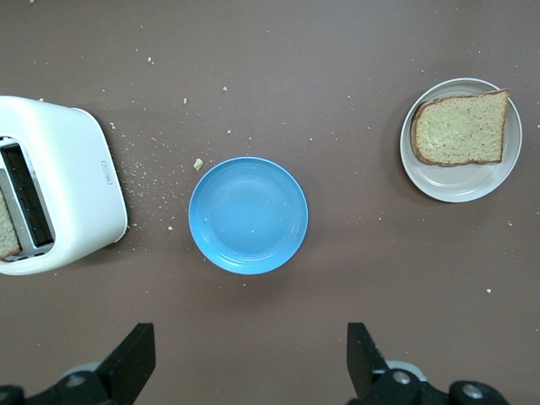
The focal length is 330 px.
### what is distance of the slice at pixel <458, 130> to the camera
51.6 centimeters

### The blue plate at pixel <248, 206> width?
19.8 centimeters

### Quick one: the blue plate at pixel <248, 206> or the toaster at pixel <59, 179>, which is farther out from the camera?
the blue plate

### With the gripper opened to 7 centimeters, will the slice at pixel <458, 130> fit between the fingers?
no

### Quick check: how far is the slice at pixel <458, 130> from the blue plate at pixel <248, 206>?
36.1 centimeters

